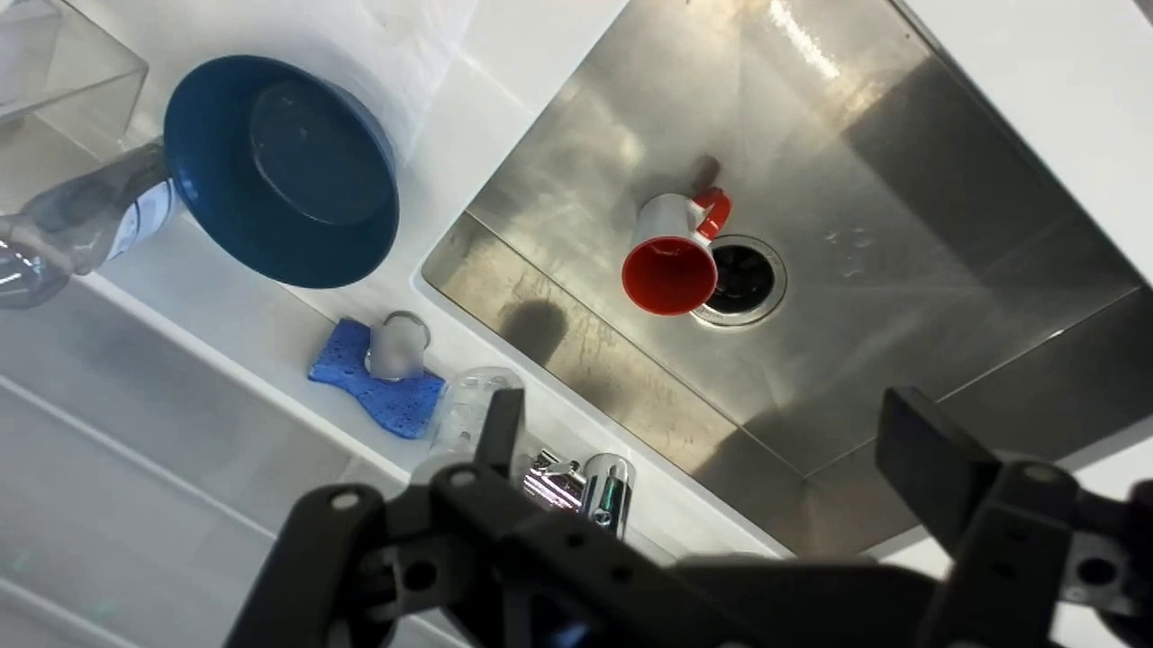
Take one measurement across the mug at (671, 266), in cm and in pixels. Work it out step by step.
True size ≈ 12.6 cm
Edge pixels: (662, 315), (685, 196)
Apparent size = √((685 − 662)² + (315 − 196)²) = 121 px
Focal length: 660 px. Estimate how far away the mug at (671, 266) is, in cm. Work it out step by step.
Distance = focal length × true size ÷ apparent size = 660 × 12.6 ÷ 121 = 68.7 cm
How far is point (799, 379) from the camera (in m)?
0.804
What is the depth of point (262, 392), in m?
0.558
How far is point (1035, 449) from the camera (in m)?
0.661
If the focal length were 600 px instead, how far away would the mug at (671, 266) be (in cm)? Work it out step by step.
Distance = focal length × true size ÷ apparent size = 600 × 12.6 ÷ 121 = 62.5 cm
